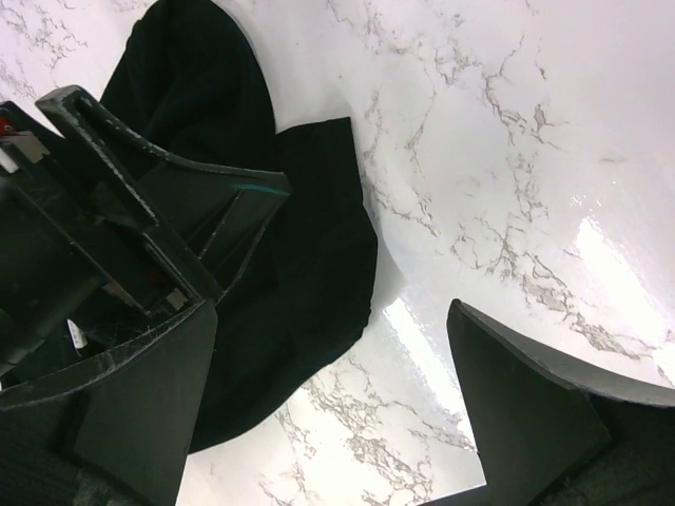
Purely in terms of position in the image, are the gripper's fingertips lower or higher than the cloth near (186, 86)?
Lower.
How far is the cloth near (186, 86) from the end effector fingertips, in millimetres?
Approximately 212 millimetres.
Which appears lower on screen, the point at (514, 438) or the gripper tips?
The point at (514, 438).
